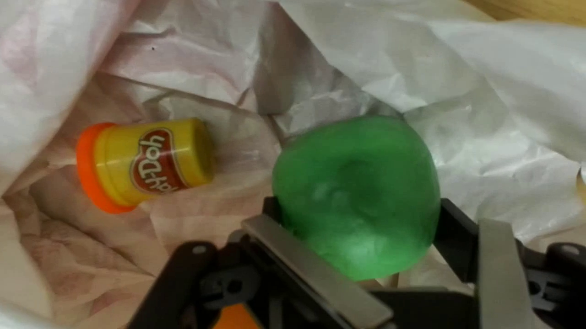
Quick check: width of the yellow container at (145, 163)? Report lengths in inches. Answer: around 1.6 inches
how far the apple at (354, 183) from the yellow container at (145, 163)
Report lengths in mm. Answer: around 106 millimeters
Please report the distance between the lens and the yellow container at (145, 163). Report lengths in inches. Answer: around 6.7 inches
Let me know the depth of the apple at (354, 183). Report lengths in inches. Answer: around 5.2 inches
